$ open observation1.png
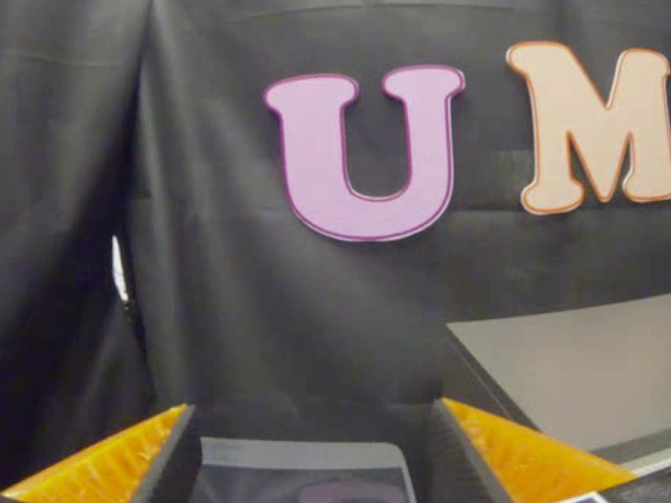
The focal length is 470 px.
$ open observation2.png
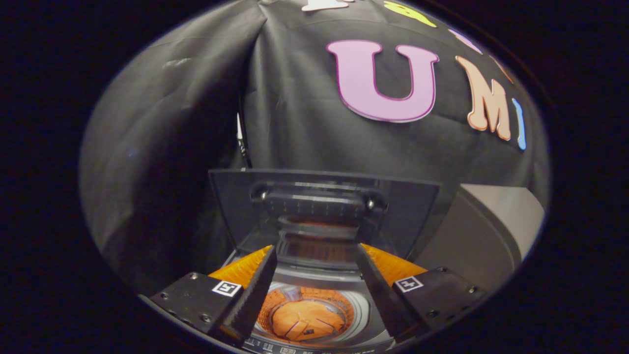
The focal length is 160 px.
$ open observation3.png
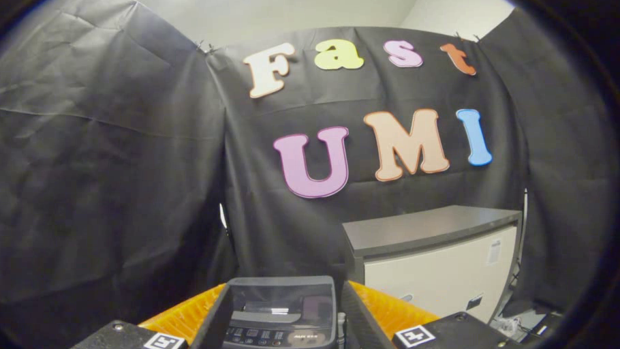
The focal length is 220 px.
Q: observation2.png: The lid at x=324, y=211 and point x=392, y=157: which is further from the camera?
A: Point x=392, y=157
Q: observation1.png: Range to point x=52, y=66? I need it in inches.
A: Approximately 18.6 inches
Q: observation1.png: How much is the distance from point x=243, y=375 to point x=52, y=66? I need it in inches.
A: Approximately 24.4 inches
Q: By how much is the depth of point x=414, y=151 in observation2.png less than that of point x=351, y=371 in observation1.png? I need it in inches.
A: 14.5 inches
